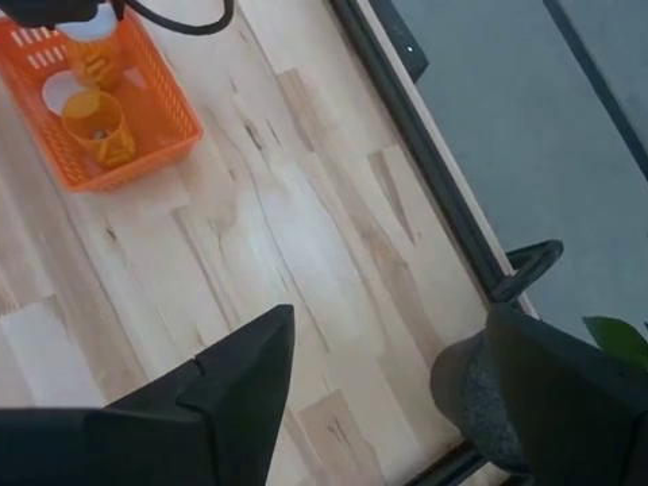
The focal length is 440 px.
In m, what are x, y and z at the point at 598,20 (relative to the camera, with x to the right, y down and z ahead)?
(1.140, -0.922, 1.737)

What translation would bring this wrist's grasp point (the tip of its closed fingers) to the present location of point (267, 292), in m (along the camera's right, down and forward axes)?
(-0.068, 0.026, 0.298)

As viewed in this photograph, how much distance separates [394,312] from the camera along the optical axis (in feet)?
1.397

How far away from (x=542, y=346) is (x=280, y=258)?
34.7 centimetres

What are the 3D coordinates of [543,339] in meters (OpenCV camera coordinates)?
(0.041, 0.018, 0.080)

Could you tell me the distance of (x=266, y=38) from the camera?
460mm

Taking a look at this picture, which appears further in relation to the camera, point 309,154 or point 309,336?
point 309,154

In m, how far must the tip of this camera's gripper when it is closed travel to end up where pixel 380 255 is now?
0.329

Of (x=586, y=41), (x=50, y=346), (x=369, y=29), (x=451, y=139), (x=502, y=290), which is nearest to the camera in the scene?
(x=50, y=346)

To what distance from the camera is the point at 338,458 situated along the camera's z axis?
38.7 centimetres

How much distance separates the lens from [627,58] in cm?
172.4

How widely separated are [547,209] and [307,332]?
1.357 m

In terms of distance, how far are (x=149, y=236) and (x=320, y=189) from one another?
0.164 metres

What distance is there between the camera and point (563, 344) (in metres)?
0.076

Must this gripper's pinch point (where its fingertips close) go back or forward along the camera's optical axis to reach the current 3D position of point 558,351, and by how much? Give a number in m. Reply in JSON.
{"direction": "back", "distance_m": 0.034}

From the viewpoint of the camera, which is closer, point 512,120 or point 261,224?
point 261,224

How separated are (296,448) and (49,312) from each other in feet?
0.773

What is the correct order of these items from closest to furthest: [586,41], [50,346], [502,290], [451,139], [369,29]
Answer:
[50,346], [502,290], [369,29], [451,139], [586,41]

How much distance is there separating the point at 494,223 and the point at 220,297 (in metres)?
1.230

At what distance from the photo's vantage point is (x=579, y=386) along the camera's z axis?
0.216 feet

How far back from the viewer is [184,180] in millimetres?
413

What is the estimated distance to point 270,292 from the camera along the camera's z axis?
0.407 meters

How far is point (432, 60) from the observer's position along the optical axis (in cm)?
152.1

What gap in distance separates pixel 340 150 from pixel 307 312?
0.552ft

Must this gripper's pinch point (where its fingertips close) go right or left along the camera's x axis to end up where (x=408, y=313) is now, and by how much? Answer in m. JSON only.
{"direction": "right", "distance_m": 0.067}

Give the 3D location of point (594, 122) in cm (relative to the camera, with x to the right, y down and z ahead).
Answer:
(104.4, -46.6, 161.8)

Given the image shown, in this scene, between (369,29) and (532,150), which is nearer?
(369,29)
